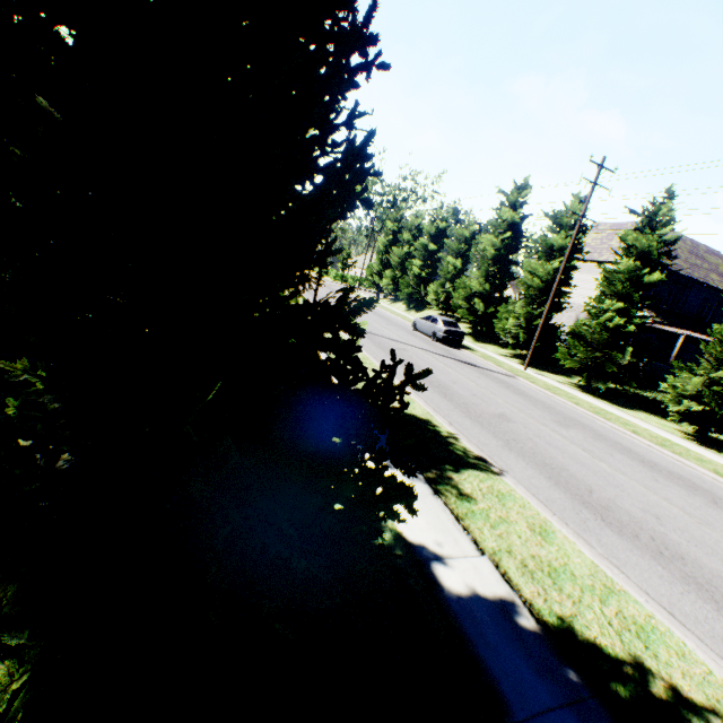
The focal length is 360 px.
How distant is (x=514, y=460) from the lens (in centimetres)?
895

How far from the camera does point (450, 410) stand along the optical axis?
11.4 meters

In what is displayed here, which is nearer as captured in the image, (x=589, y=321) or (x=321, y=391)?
(x=321, y=391)

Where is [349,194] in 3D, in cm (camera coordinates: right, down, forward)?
(-9, -124, 270)

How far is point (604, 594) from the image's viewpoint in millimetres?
5023

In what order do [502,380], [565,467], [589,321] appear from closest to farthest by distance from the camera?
[565,467] < [502,380] < [589,321]

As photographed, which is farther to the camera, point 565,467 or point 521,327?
point 521,327

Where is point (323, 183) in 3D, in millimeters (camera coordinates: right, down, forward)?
(-333, -1565, 3180)

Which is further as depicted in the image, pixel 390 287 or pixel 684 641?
pixel 390 287

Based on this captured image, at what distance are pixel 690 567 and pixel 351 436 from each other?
24.7 ft

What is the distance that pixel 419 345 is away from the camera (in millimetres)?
21891

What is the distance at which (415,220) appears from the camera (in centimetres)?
4234

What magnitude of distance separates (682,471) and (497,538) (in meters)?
9.71

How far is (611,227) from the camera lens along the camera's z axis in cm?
3206

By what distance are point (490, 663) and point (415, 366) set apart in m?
12.8

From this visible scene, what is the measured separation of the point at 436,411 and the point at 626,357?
44.1 ft

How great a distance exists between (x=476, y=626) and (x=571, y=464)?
6928 millimetres

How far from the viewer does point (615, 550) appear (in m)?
6.30

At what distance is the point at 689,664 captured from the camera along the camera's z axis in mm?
4246

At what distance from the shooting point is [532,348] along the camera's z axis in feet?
70.4

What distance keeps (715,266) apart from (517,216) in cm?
1803

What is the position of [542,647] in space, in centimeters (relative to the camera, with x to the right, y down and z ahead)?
(200, 317, 400)

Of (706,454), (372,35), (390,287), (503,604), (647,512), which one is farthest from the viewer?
(390,287)
